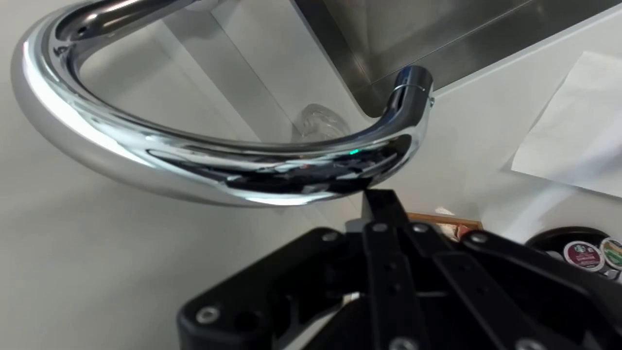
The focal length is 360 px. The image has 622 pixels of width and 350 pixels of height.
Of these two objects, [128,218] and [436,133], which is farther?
[436,133]

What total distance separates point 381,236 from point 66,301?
26.3cm

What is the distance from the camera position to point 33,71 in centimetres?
16.0

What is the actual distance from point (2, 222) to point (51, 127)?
0.14m

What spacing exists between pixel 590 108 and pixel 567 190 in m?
0.14

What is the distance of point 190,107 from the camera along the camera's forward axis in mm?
408

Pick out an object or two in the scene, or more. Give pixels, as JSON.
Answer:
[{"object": "spout", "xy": [291, 169]}]

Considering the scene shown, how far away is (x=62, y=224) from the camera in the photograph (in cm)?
27.0

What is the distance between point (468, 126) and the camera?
20.12 inches

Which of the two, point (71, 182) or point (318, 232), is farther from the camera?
point (71, 182)

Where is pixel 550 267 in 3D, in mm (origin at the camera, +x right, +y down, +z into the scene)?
(70, 27, 105)

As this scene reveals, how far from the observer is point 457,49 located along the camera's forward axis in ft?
1.99

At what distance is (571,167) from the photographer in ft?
1.69

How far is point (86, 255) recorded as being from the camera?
0.28 m

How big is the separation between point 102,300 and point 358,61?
0.54m

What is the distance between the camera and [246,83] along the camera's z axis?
489 millimetres

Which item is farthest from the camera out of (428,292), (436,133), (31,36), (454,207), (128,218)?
(454,207)

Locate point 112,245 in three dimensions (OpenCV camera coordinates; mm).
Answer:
(-169, 58, 301)
